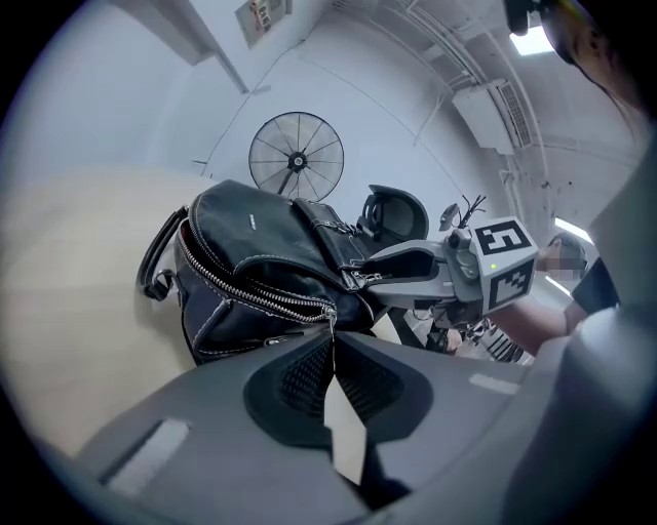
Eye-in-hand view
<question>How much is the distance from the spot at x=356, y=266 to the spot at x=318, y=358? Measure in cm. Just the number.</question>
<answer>12.8</answer>
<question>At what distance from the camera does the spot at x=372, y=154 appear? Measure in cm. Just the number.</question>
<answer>140.4</answer>
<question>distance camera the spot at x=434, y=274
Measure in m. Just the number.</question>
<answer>0.160</answer>
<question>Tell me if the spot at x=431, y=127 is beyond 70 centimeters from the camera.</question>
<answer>yes</answer>
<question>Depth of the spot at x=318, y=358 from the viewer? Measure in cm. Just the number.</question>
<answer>8.4</answer>
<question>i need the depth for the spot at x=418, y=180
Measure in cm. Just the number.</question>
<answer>162.2</answer>
